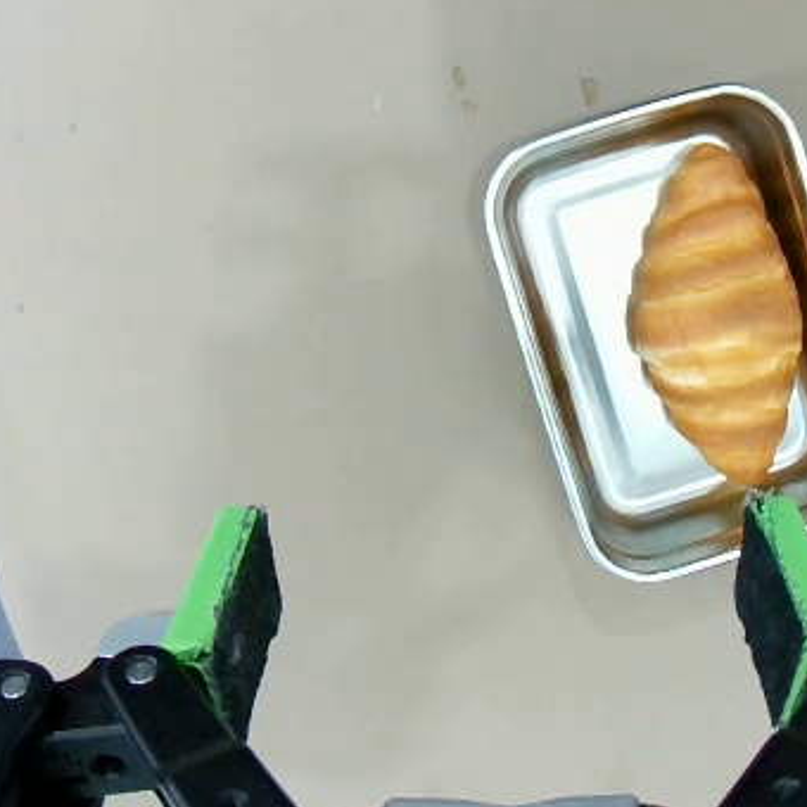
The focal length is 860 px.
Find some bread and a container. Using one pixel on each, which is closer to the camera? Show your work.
Bread: at (713, 312), depth ≈ 33.1 cm
Container: at (570, 198), depth ≈ 36.8 cm
Comparison: 33.1 < 36.8
Closer to the camera: bread
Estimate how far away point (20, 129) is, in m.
0.385
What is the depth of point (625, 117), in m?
0.317
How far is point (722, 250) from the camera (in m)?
0.335
